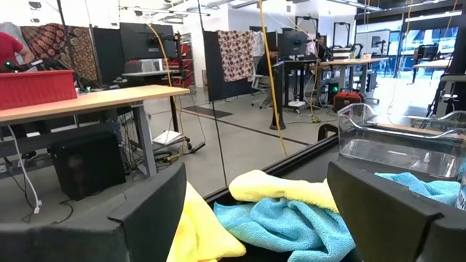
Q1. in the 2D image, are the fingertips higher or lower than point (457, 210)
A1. higher

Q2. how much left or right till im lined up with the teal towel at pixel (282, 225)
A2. right 2.0 inches

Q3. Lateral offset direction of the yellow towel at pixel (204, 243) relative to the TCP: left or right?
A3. left

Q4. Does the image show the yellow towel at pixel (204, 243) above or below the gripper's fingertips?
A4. below

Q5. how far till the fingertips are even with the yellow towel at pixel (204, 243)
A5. 4.9 inches

